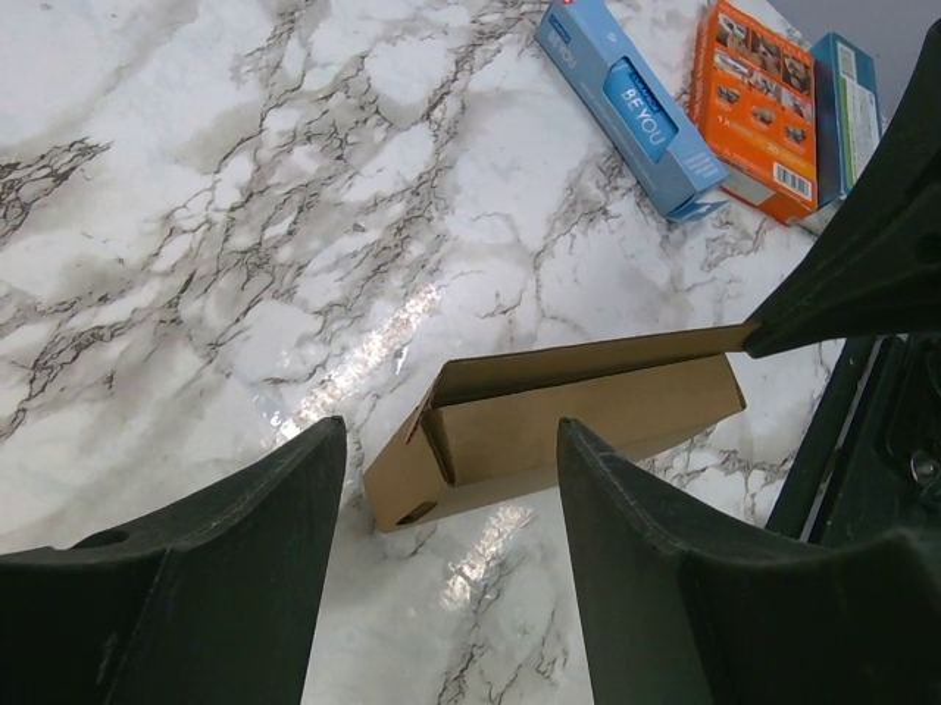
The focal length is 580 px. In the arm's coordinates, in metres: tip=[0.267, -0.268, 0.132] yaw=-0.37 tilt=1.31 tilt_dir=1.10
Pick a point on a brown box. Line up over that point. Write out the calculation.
Brown box: pixel (475, 447)
Spot straight below the gripper: (418, 460)
Error right in the image ≈ 0.014 m
Error up in the image ≈ 0.001 m
Image right, in the arm's axes = (cos(yaw), sin(yaw)) = (cos(-0.37), sin(-0.37)) = (0.932, -0.362)
Image up, in the arm's axes = (-sin(yaw), cos(yaw)) = (0.362, 0.932)
Move = error right * image right + error up * image up = 0.014 * (0.932, -0.362) + 0.001 * (0.362, 0.932) = (0.013, -0.004) m
Target = tip + move = (0.267, -0.268) + (0.013, -0.004) = (0.280, -0.272) m
Distance to move = sqrt(0.013^2 + (-0.004)^2) = 0.014 m
Already lined up (within 0.02 m)? 0.014 < 0.02, so yes
